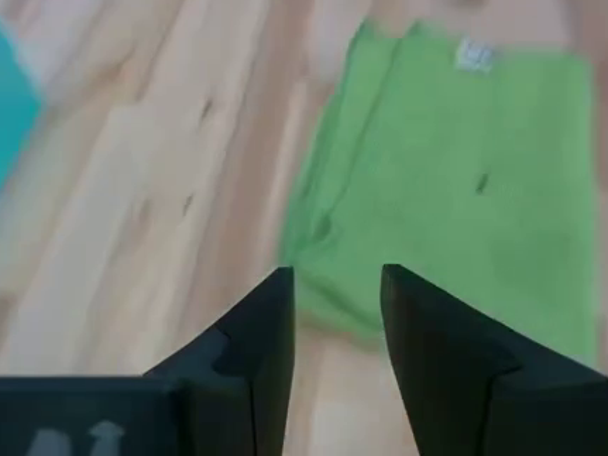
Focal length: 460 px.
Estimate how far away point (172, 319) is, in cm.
24.3
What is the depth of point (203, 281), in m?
0.252
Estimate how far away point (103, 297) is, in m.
0.253
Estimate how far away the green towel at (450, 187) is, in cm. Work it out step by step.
True size ≈ 16.6 cm
Edges: (301, 171), (594, 204)
Size in the image = sqrt((594 - 301)^2 + (204 - 171)^2) = 295 px
Depth = focal length * true size / size in the image = 460 * 16.6 / 295 = 25.9 cm
